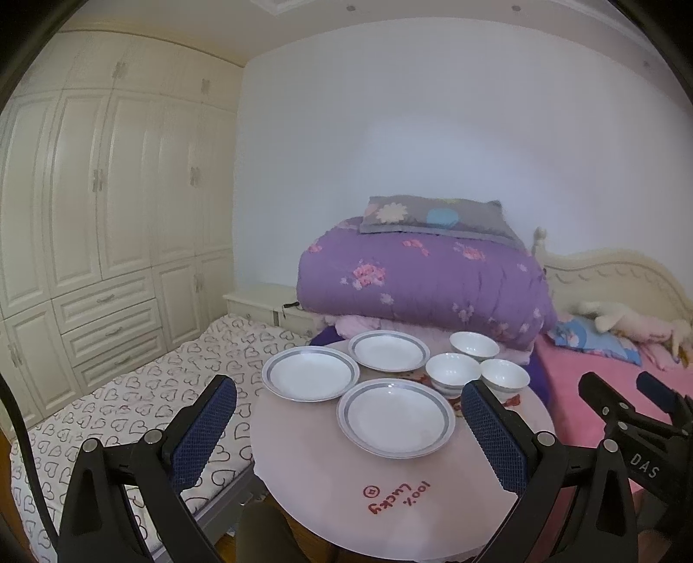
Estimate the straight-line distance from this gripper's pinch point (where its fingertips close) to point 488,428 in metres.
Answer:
0.071

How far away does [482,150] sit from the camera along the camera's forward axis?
1.042m

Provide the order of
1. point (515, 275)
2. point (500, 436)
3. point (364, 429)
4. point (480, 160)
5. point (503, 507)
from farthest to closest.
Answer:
point (480, 160) → point (515, 275) → point (364, 429) → point (503, 507) → point (500, 436)

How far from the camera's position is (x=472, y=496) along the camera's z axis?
10.67 inches

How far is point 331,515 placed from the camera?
0.833ft

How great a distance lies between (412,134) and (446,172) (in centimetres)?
25.2

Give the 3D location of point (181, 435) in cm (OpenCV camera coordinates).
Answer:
(-5.1, 4.1, 6.8)

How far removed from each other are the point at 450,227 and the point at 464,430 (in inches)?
30.34

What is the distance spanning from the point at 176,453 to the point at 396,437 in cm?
38.2

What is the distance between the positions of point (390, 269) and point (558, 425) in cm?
73.3

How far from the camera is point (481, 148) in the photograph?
3.420ft

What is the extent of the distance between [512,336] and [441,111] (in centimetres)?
105.5

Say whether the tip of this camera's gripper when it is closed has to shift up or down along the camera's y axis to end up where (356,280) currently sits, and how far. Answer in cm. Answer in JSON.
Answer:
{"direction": "up", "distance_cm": 9.9}

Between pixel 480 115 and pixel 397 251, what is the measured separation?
85.0 cm

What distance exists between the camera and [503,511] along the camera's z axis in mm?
236

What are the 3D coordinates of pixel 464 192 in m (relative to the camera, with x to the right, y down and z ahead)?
(0.554, -0.504, 1.154)

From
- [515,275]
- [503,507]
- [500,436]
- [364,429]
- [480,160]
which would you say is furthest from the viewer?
[480,160]

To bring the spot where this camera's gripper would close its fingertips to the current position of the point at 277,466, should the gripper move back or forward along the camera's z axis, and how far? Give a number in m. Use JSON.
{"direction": "forward", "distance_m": 0.188}

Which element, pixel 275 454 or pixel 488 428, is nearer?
pixel 488 428

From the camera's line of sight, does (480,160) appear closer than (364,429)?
No

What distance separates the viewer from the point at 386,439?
1.236ft

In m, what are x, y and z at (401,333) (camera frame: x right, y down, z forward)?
(0.137, 0.081, 0.674)

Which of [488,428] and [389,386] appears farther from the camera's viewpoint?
[389,386]

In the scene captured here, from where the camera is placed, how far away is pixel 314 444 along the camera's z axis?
367 millimetres

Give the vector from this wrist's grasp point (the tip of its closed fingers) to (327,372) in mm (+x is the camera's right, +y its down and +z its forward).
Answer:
(-36, 110, 423)

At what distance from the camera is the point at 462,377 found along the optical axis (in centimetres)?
48.4

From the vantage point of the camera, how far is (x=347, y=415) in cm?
41.5
